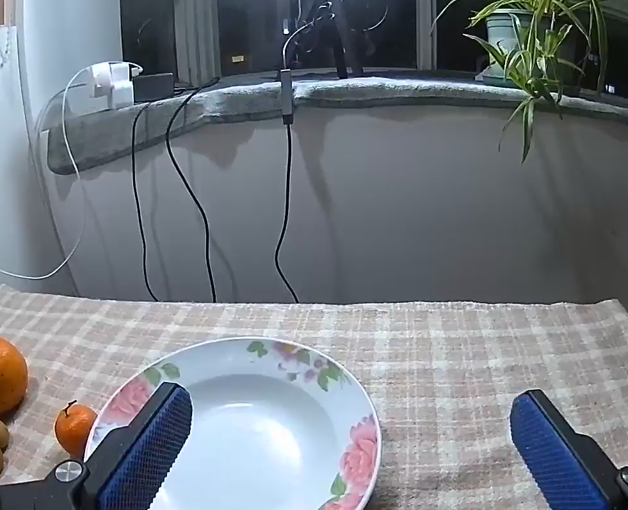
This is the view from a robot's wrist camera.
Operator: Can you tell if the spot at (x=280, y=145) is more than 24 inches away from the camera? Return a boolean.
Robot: False
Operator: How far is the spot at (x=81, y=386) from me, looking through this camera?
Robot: Roughly 11.2 inches from the viewpoint.
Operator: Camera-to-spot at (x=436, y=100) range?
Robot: I'd estimate 17.0 inches.
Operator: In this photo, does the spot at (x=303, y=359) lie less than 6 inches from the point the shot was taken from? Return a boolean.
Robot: False
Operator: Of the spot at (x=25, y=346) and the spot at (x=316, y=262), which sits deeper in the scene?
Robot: The spot at (x=316, y=262), it's more distant.
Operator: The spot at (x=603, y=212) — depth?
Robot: Approximately 17.8 inches.
